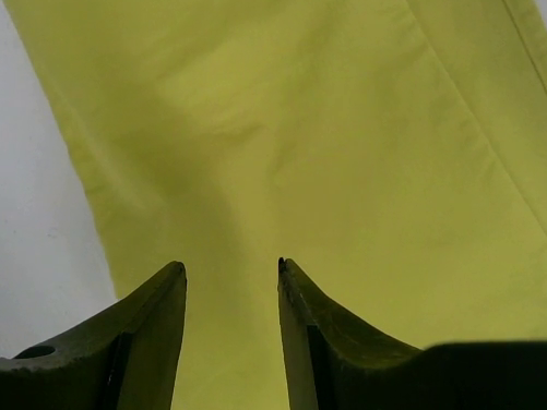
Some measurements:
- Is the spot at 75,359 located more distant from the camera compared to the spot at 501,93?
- no
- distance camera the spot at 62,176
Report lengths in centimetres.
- ~24.7 centimeters
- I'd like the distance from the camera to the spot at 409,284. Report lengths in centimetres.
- ~23.3 centimeters
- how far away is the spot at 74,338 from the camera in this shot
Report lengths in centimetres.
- ~7.9 centimeters
